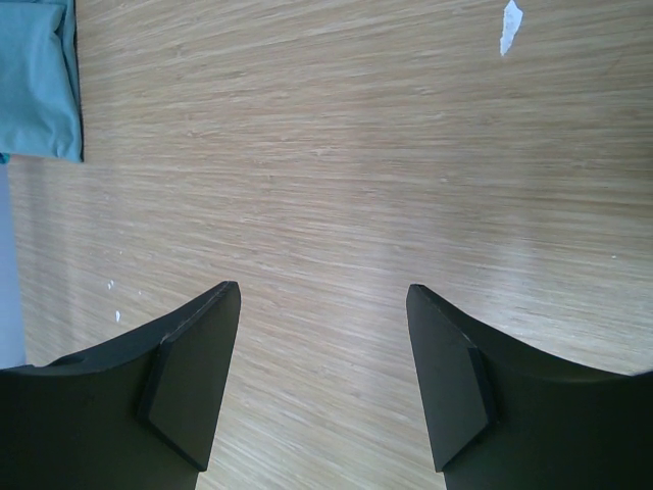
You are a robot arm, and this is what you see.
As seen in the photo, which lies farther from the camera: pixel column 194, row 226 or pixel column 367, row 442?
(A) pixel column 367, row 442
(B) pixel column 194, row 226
(B)
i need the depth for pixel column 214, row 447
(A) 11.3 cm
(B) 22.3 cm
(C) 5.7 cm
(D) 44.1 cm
(D)
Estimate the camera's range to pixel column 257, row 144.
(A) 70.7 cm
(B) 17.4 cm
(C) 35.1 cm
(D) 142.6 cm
(C)
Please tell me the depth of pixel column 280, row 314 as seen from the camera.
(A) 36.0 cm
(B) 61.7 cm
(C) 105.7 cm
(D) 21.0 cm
(A)
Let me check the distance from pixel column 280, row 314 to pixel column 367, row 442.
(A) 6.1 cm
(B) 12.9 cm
(B)
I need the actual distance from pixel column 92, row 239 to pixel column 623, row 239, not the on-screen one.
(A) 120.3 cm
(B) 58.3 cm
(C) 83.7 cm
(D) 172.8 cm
(B)
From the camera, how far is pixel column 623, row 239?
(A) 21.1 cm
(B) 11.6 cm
(A)
